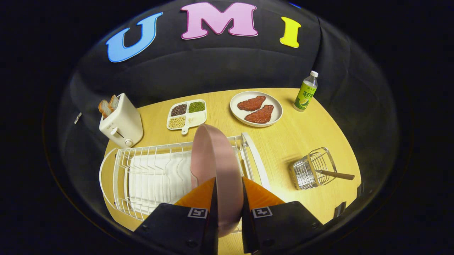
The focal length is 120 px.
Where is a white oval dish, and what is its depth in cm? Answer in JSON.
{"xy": [242, 96], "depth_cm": 47.3}
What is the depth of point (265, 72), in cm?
55.2
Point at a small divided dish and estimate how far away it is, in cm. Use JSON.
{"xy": [194, 118], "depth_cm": 40.0}
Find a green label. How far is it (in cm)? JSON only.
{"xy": [306, 92], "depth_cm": 35.7}
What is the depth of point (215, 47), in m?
0.375
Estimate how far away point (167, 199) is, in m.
0.216
